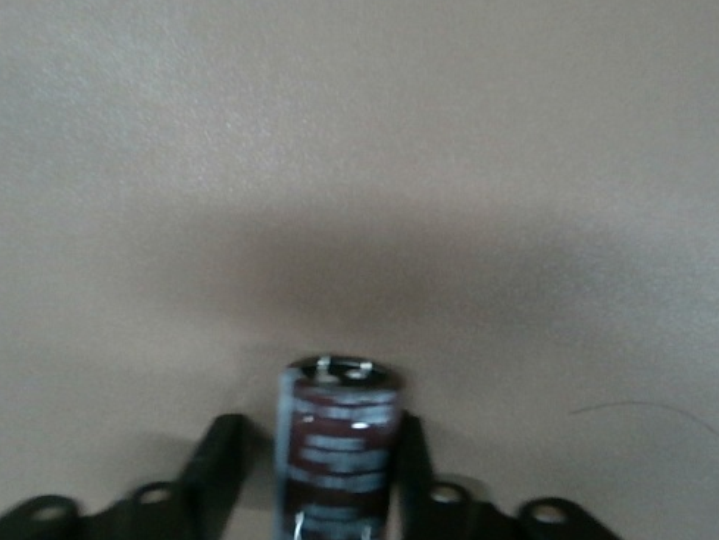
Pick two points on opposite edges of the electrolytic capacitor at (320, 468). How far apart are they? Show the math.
Actual span ≈ 2.9 cm
Opposite edges: (274, 464), (391, 475)
Span in pixels = √((391 - 274)² + (475 - 464)²) = 118 px
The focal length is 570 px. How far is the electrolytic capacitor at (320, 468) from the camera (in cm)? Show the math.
Depth = focal length · actual span / span in pixels = 570 · 2.9 / 118 = 14.0 cm
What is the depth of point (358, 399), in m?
0.131
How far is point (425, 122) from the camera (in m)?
0.150
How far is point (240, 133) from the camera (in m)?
0.149
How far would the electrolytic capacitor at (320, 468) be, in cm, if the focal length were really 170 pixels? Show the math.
Depth = focal length · actual span / span in pixels = 170 · 2.9 / 118 = 4.2 cm
